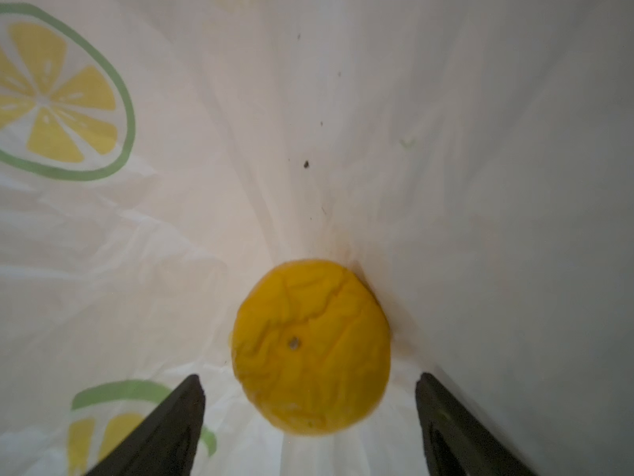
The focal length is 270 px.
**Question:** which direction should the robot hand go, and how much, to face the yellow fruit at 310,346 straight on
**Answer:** Right 0 mm, up 17 mm

